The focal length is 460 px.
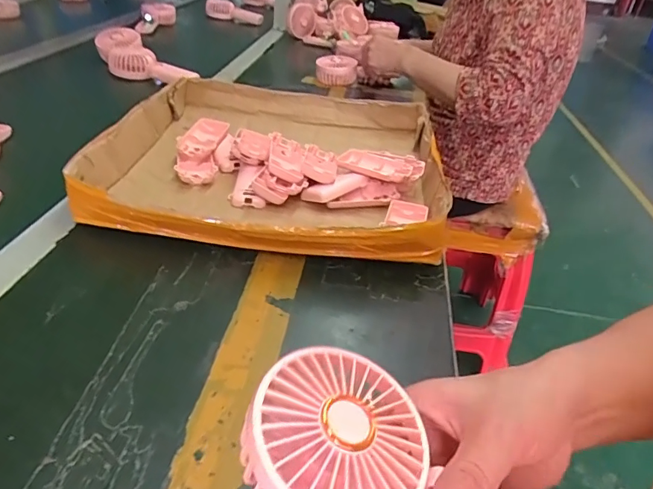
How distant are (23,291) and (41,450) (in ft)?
0.538

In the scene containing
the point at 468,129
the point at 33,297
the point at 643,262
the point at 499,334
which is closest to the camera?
the point at 33,297

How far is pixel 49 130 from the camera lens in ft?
3.546

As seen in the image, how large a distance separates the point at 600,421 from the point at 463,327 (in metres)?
0.904

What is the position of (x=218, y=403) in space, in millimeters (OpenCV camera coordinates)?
(-79, 117, 337)

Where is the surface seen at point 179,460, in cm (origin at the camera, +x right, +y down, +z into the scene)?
(-9.7, 14.2, 30.1)

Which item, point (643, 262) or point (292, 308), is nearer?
point (292, 308)

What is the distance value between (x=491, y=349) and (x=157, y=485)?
1.038 meters

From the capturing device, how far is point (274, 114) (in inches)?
28.16

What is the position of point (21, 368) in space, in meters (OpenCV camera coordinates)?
(-0.230, 0.094, 0.346)

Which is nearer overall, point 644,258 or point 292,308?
point 292,308

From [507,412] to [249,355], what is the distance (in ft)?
0.697

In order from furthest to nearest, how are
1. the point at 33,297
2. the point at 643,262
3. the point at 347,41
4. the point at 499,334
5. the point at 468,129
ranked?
the point at 643,262 → the point at 499,334 → the point at 347,41 → the point at 468,129 → the point at 33,297

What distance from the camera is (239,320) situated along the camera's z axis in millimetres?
407

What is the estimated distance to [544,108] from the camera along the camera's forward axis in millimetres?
843

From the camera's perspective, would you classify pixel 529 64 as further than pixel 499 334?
No

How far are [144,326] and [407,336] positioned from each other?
0.228 meters

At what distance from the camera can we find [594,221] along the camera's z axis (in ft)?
6.370

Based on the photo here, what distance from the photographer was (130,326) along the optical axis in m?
0.389

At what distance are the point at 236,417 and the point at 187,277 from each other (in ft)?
0.523

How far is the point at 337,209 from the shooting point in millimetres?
547

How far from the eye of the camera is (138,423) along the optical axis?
319mm

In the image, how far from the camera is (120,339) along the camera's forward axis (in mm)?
377
